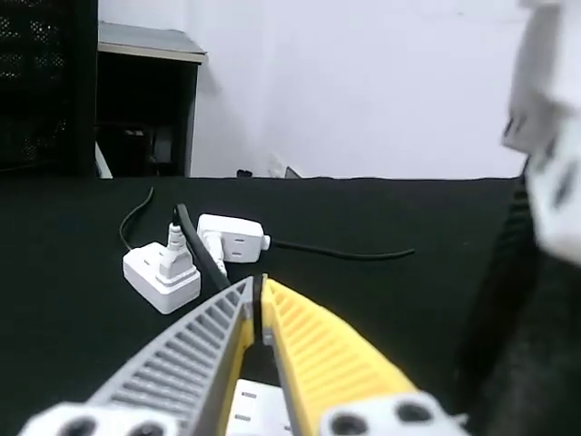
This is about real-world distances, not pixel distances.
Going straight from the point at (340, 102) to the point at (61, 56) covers 949 millimetres.
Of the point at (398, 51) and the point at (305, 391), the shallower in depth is the point at (305, 391).
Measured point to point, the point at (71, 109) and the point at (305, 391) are 556 millimetres apart.
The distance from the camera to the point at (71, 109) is 536 millimetres.
